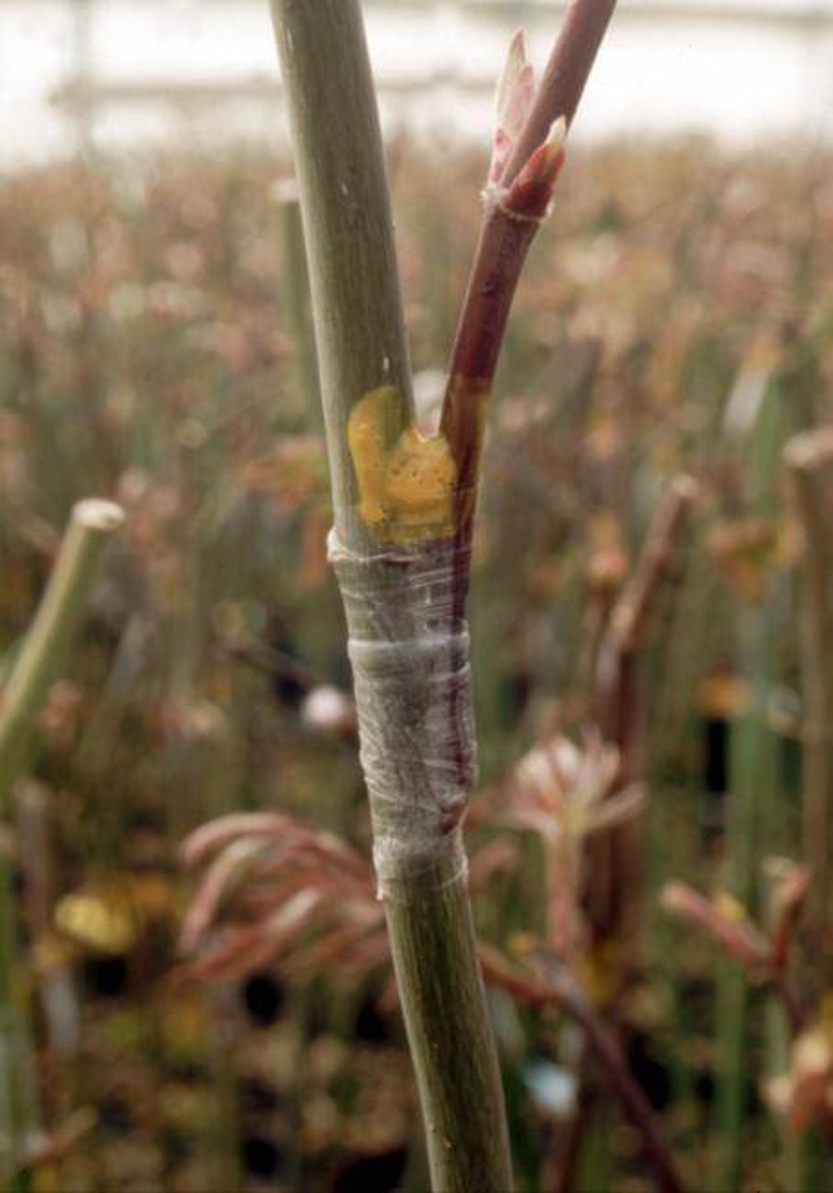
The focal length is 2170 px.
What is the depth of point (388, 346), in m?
0.21
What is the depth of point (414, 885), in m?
0.23
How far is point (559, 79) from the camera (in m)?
0.21
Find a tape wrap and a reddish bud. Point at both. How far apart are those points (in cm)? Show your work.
Tape wrap: pixel (410, 704), depth ~ 22.5 cm
Reddish bud: pixel (537, 177), depth ~ 21.2 cm
Gap in the image plane ~ 5.4 cm
Depth gap = 22.5 - 21.2 = 1.3 cm
Straight-line distance = sqrt(gap in the image plane**2 + depth gap**2) = sqrt(5.4**2 + 1.3**2) = 5.6 cm
